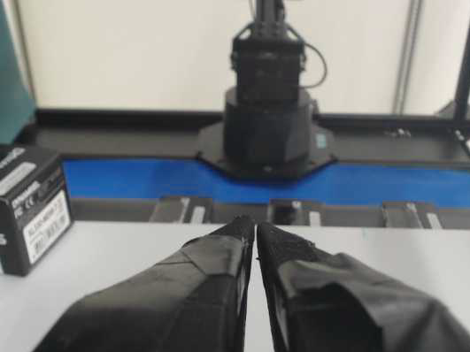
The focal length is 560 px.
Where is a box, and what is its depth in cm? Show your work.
Pixel: (31, 208)
Endpoints: (36, 147), (36, 264)
Size in pixels = 264 - 147 = 117 px
Actual size: about 6.9 cm
Depth = focal length * actual size / size in pixels = 560 * 6.9 / 117 = 33.0 cm
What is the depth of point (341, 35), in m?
1.458
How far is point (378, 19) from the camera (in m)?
1.431
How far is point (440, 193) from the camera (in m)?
0.714
